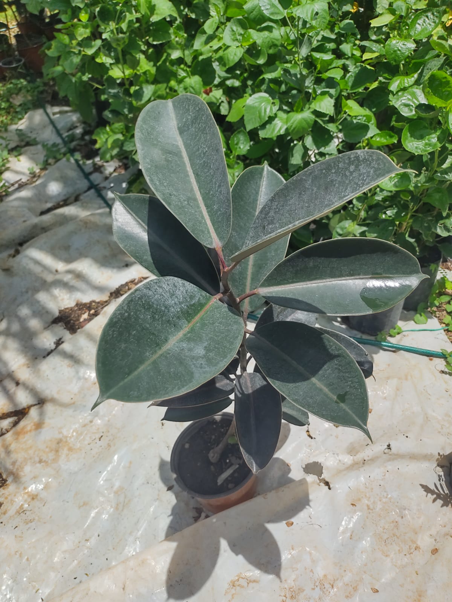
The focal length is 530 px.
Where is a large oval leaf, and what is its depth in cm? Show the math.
Position in the image: (316, 195)
Opposite edges: (231, 257), (384, 155)
Apparent size = sqrt((384 - 231)**2 + (257 - 155)**2) = 184 px
Real size ~ 22.3 cm
Distance = focal length * real size / apparent size = 530 * 22.3 / 184 = 64.2 cm
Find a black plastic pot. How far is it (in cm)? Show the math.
Position in the image: (216, 498)
Opposite edges: (182, 431), (232, 504)
Apparent size = sqrt((232 - 182)**2 + (504 - 431)**2) = 88 px
Real size ~ 18.2 cm
Distance = focal length * real size / apparent size = 530 * 18.2 / 88 = 109.6 cm
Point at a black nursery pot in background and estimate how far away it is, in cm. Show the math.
Position in the image: (425, 284)
Opposite edges: (411, 310), (438, 248)
Apparent size = sqrt((438 - 411)**2 + (310 - 248)**2) = 68 px
Real size ~ 18.6 cm
Distance = focal length * real size / apparent size = 530 * 18.6 / 68 = 145.0 cm
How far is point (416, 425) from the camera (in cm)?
125.9
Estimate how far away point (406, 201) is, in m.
1.311
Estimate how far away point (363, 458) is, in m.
1.204
